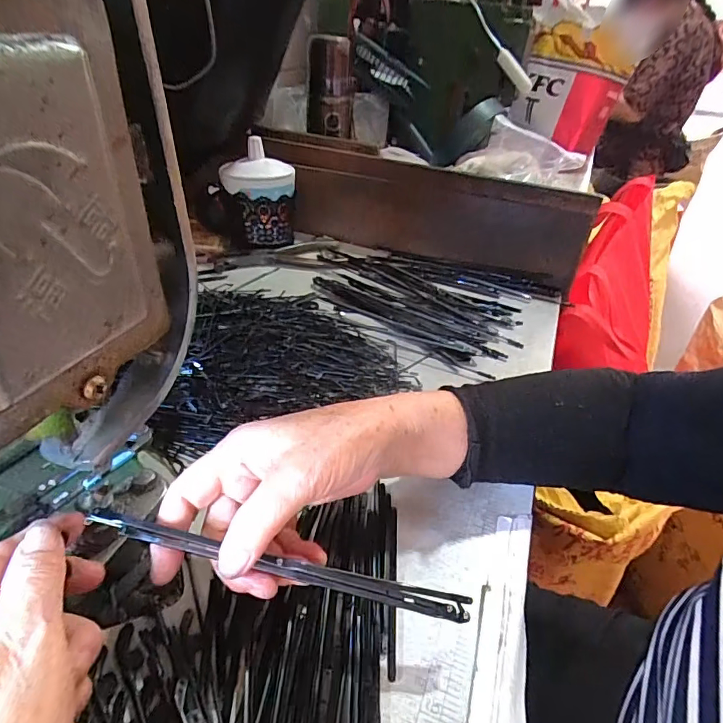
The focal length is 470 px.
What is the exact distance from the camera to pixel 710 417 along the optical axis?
28.6 centimetres

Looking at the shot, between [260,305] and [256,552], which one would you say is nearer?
[256,552]

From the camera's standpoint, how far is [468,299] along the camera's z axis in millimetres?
542

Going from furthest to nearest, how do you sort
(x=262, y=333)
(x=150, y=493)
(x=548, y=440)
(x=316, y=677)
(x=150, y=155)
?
(x=262, y=333) > (x=548, y=440) > (x=150, y=493) > (x=316, y=677) > (x=150, y=155)

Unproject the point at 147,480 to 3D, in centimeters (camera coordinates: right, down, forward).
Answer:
(-12.6, 7.0, 27.3)

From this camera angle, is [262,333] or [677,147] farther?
[677,147]

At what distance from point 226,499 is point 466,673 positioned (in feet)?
0.499

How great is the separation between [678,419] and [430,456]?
164 millimetres

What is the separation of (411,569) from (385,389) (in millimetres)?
164

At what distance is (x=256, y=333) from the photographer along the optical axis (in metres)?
0.433

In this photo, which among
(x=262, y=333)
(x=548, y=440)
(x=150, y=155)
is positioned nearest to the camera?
(x=150, y=155)

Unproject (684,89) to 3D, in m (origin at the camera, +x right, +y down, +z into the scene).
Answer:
(1.180, -0.995, 1.700)

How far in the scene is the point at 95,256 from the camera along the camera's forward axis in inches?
6.21

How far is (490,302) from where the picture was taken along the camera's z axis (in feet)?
1.773

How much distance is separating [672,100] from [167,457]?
6.947ft

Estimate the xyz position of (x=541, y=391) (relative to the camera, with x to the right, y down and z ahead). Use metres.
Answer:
(0.123, 0.020, 0.317)

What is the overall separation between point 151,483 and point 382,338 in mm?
259

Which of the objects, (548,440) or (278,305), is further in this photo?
(278,305)

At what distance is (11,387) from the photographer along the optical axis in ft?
0.471

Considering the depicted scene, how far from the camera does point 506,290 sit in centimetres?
56.2

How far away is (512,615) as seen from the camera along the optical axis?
0.854 ft

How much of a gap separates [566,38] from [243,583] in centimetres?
128.6

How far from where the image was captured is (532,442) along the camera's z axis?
29.9 centimetres
